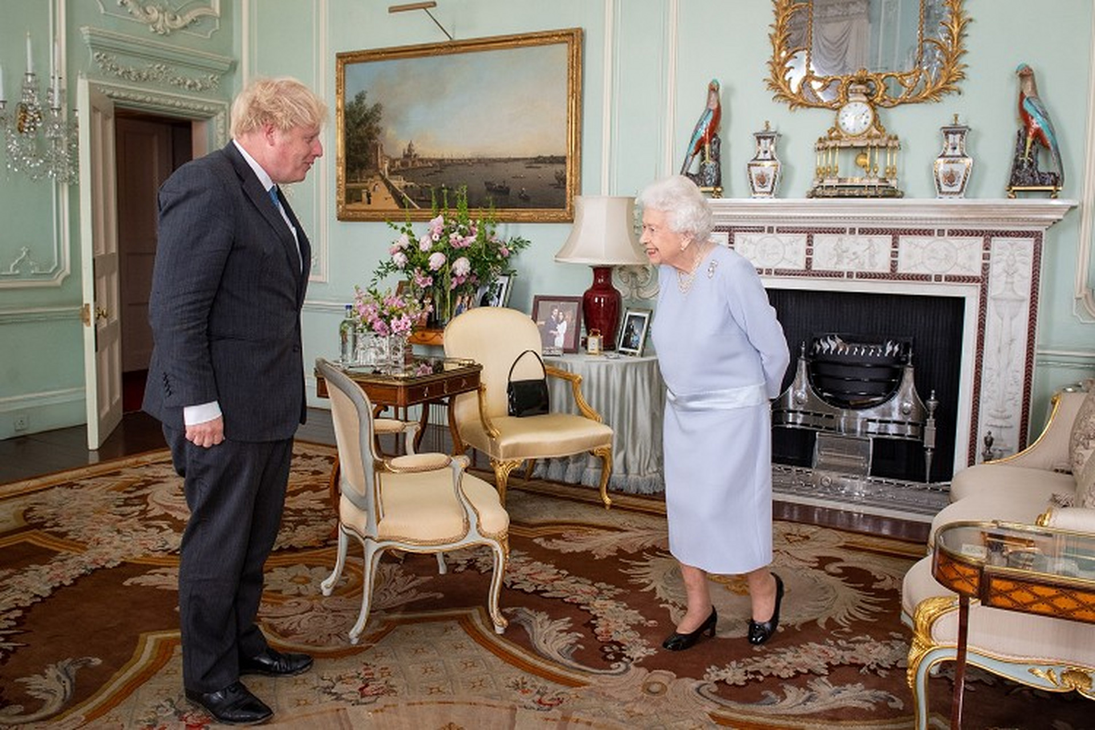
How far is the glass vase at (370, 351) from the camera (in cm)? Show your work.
Endpoints: (372, 331), (372, 366)
Actual size ~ 16.0 cm
Size in the image = 366 - 331 = 35 px
Focal length ~ 980 px
Distance = focal length * actual size / size in the image = 980 * 16.0 / 35 = 448.0 cm
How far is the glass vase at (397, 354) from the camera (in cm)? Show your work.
Endpoints: (398, 334), (398, 375)
Actual size ~ 18.7 cm
Size in the image = 375 - 334 = 41 px
Distance = focal length * actual size / size in the image = 980 * 18.7 / 41 = 447.0 cm
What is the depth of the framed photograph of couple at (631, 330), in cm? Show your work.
Endpoints: (638, 311), (628, 356)
Actual size ~ 27.0 cm
Size in the image = sqrt((638 - 628)**2 + (356 - 311)**2) = 46 px
Distance = focal length * actual size / size in the image = 980 * 27.0 / 46 = 575.2 cm
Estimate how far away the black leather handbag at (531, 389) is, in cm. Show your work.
Endpoints: (526, 350), (529, 417)
Actual size ~ 33.1 cm
Size in the image = sqrt((529 - 526)**2 + (417 - 350)**2) = 67 px
Distance = focal length * actual size / size in the image = 980 * 33.1 / 67 = 484.1 cm
